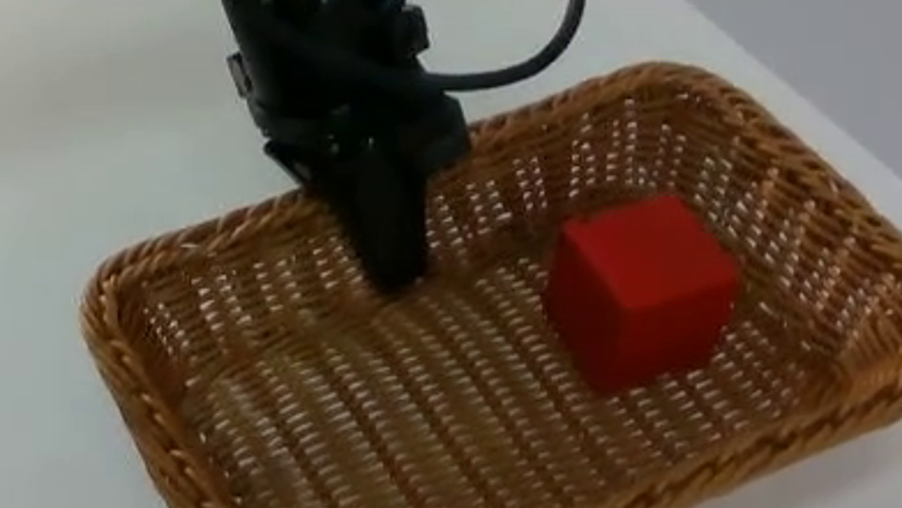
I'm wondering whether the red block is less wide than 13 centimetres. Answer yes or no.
yes

